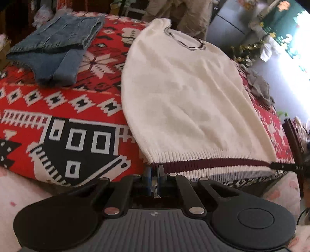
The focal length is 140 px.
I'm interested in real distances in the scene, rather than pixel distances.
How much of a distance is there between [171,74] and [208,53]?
264mm

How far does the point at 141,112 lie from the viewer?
0.653 ft

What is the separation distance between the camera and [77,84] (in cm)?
19.5

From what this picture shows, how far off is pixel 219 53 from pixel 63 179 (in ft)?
1.90

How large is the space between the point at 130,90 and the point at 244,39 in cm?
183.5

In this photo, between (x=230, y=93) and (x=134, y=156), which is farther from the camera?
(x=230, y=93)

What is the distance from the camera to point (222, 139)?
223 mm

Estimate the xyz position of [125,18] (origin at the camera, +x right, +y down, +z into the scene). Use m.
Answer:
(-0.105, -0.423, 0.386)

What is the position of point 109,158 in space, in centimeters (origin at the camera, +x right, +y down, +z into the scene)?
(-5.4, 2.6, 16.5)

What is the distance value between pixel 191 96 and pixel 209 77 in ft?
0.36

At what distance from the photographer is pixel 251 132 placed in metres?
0.28

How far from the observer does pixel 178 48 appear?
357 mm

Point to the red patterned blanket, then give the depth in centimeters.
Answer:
[57,108], 16.6 centimeters

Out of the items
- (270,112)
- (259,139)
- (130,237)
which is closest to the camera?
(130,237)

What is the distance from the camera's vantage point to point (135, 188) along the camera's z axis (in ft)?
0.30

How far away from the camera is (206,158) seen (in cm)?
19.1

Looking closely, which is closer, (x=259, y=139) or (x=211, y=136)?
(x=211, y=136)

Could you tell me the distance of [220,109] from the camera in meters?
0.28
